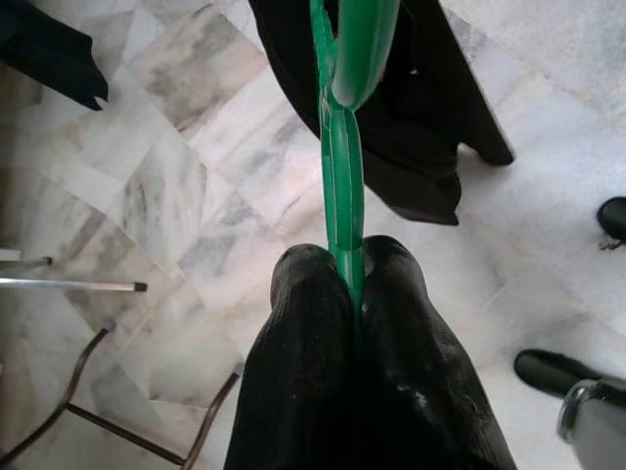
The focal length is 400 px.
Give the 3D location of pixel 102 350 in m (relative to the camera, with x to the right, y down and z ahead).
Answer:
(-0.607, 0.324, 1.113)

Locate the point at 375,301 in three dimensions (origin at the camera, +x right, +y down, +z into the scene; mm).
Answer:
(10, 12, 70)

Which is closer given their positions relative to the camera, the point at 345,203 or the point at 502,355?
the point at 345,203

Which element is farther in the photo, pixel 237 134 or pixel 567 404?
pixel 237 134

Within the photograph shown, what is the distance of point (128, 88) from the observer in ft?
3.822

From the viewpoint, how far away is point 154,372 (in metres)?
1.024

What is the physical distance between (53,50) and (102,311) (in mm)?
682

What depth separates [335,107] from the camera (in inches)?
3.27

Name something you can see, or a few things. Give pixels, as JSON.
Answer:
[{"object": "green hanger", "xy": [337, 187]}]

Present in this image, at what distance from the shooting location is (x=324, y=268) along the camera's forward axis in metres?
0.078

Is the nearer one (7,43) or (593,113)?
(593,113)

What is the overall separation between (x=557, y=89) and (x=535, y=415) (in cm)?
57.7

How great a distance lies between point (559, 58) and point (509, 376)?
58.2cm

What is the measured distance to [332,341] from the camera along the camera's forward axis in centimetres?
6.3

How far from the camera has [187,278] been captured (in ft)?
3.299

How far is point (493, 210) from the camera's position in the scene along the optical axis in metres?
0.739

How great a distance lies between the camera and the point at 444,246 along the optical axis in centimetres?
76.9

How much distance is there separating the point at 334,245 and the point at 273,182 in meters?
0.859
